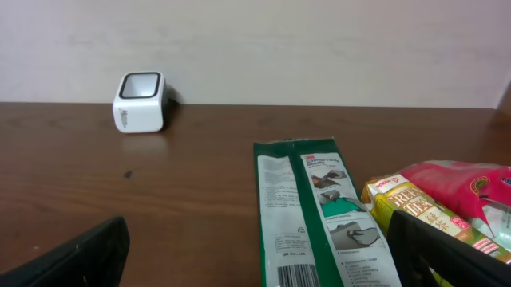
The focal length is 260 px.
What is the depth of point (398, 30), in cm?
53.1
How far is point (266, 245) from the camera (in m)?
0.27
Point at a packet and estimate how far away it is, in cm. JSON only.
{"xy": [325, 250], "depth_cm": 26.2}
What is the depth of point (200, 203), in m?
0.34
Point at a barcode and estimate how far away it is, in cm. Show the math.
Pixel: (297, 275)
Endpoints: (278, 275), (317, 275)
Size in pixels = 317 − 278 = 39 px
Real size ≈ 3.6 cm
Distance = focal length × real size / size in pixels = 260 × 3.6 / 39 = 24.0 cm
